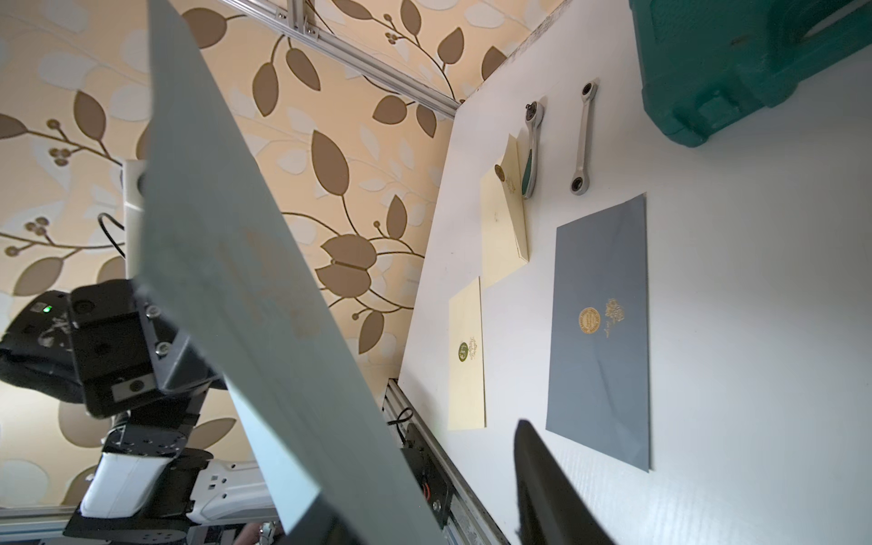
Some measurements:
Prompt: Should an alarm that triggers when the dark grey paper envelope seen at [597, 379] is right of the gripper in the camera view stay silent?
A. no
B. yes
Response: A

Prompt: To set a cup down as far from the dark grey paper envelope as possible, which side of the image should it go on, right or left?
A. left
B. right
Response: A

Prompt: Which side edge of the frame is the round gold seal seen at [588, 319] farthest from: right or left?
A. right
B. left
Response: B

